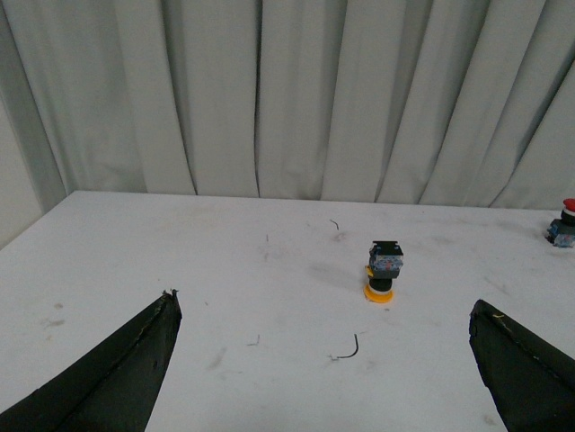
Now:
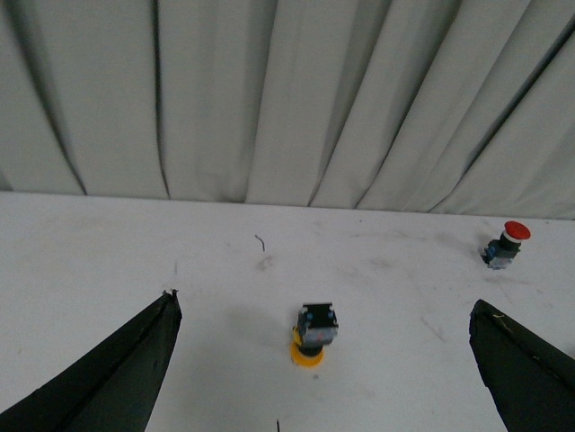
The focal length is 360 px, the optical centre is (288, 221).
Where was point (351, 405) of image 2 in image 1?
[420, 330]
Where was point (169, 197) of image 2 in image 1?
[259, 196]
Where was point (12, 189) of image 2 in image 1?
[147, 191]
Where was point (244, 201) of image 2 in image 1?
[320, 198]
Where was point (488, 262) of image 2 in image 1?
[553, 241]
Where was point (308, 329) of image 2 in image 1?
[377, 256]
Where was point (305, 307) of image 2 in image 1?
[374, 243]
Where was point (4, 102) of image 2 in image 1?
[156, 118]
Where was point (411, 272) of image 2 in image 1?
[473, 246]
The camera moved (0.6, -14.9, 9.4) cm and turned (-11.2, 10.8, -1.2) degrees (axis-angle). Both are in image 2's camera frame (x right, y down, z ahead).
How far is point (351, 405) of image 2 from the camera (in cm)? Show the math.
Same point in image 1: (420, 330)
Lens distortion: small
With the camera's turn undone = (420, 330) rotated by (11.2, -10.8, 1.2) degrees = (342, 255)
Shift in y = 255 - 405 = -150 px
Pixels from centre = 255 - 221 = 34 px
Depth = (focal length * move down - pixels from centre * move ahead) / shift = (360 * (-14.9) - 34 * 9.4) / (-150) = (-5364 - 319.6) / (-150) = -5683.6 / (-150) = 37.9 cm
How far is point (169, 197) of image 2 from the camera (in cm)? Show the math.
Same point in image 1: (259, 196)
Lens distortion: small
With the camera's turn undone = (259, 196) rotated by (11.2, -10.8, 1.2) degrees = (188, 120)
Shift in y = 120 - 197 = -77 px
Pixels from centre = 120 - 221 = -101 px
Depth = (focal length * move down - pixels from centre * move ahead) / shift = (360 * (-14.9) - (-101) * 9.4) / (-77) = (-5364 - (-949.4)) / (-77) = -4414.6 / (-77) = 57.3 cm
